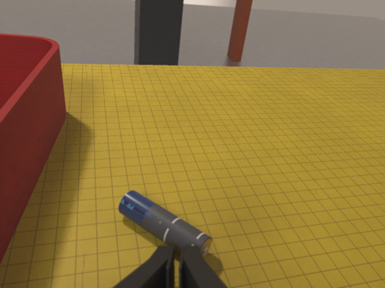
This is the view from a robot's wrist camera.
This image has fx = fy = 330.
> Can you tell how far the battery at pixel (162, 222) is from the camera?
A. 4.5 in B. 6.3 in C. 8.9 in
B
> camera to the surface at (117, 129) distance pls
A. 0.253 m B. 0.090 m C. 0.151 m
A
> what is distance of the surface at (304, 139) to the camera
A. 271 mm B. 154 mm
A
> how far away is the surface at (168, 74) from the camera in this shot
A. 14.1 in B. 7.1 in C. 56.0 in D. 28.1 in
A
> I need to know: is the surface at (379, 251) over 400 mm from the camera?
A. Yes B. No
B
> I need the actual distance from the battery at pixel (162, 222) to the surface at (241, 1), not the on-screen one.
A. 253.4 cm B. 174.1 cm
A
